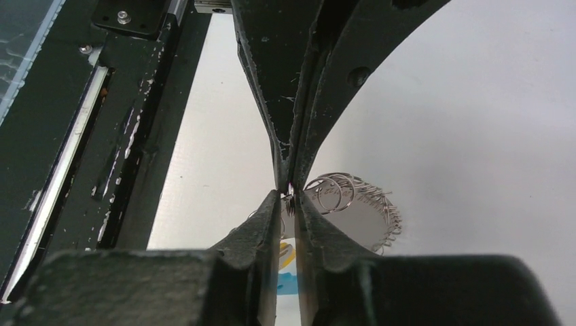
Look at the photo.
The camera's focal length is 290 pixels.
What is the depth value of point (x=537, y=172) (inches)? approx. 14 in
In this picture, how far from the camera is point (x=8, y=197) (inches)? approx. 10 in
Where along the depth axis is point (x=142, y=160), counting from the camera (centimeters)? approx. 30 cm
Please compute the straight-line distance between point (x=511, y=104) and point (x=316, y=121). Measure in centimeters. approx. 39 cm
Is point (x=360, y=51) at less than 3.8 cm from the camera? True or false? false
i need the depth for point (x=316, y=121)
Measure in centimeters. approx. 11 cm
